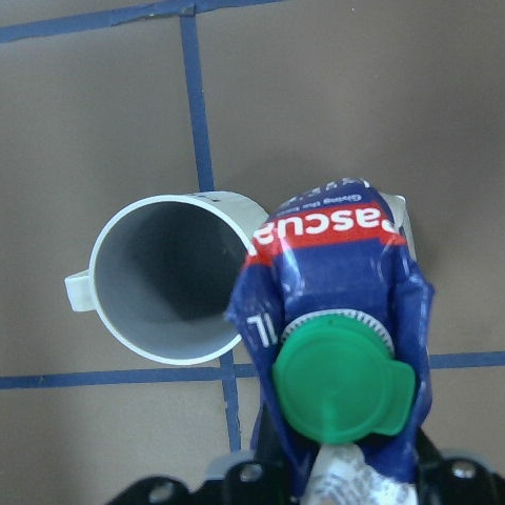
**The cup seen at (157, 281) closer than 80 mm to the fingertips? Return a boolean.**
False

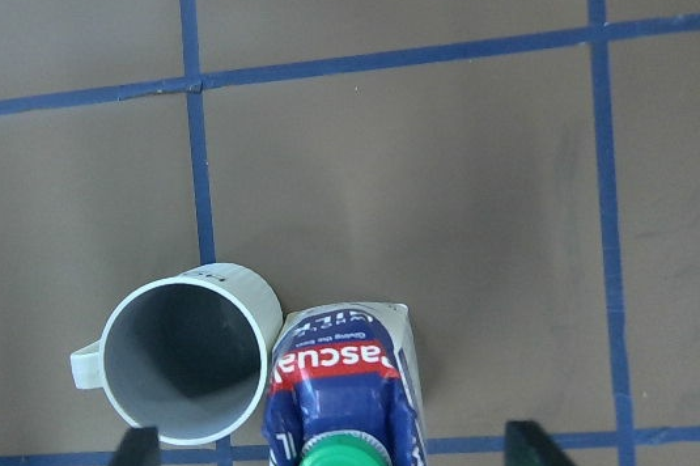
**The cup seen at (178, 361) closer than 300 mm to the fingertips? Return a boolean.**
True

